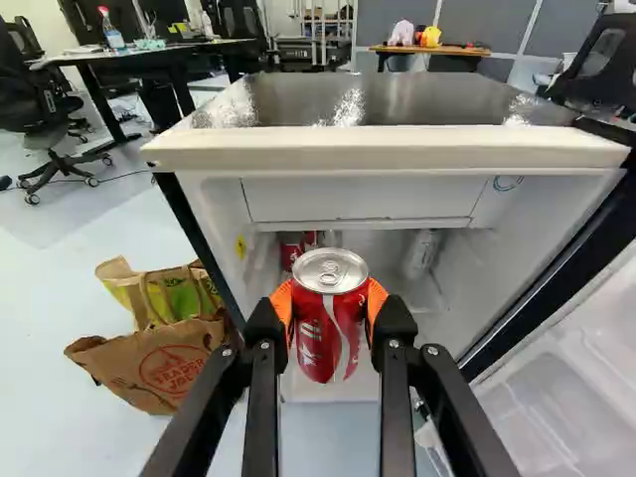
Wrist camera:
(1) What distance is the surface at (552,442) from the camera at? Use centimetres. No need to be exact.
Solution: 27
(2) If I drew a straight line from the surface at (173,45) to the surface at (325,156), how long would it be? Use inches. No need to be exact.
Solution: 84
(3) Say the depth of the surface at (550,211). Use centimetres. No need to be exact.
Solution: 28
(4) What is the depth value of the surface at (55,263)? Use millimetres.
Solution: 1189
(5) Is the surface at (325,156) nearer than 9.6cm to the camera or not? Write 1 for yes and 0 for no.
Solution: 0
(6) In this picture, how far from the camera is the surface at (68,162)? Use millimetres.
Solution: 1811
